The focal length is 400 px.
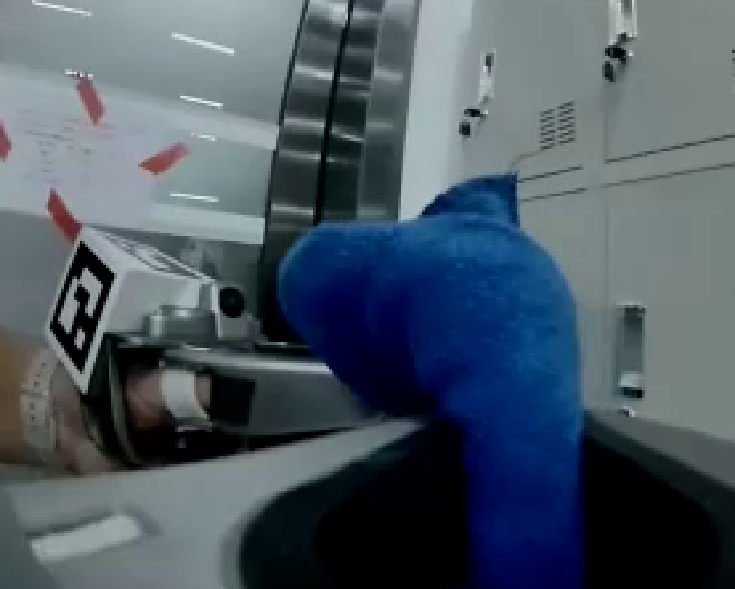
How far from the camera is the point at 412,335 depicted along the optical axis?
0.107 meters

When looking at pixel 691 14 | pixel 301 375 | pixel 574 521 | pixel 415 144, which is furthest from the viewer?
pixel 415 144

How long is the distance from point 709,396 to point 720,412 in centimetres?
1.9

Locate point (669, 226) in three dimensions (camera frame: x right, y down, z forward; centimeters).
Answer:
(31.1, -6.2, 33.3)

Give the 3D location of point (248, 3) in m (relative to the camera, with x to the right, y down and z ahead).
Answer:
(-0.300, -0.589, 0.758)

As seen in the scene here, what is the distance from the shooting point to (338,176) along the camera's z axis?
72.3cm

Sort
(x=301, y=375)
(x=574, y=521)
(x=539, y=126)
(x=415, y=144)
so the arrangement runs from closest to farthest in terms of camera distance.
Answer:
(x=574, y=521), (x=301, y=375), (x=539, y=126), (x=415, y=144)

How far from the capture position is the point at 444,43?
2.298 feet

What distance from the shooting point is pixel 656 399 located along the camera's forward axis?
1.161 feet

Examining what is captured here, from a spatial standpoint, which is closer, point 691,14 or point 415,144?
point 691,14

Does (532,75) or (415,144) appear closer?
(532,75)

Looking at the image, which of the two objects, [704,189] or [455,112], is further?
[455,112]

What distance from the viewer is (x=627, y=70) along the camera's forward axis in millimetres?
365

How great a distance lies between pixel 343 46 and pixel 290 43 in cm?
11.4

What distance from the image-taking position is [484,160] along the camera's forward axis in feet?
2.052

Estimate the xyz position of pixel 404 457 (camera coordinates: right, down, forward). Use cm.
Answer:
(0.6, 3.4, 8.4)

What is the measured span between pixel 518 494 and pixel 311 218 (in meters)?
0.776

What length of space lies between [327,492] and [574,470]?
0.184 feet

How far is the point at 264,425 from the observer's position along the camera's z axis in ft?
0.599

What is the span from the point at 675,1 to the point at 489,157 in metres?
0.374

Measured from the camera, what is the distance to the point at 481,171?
24.86 inches

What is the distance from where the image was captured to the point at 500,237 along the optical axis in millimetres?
97

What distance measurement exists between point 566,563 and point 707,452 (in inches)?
1.72
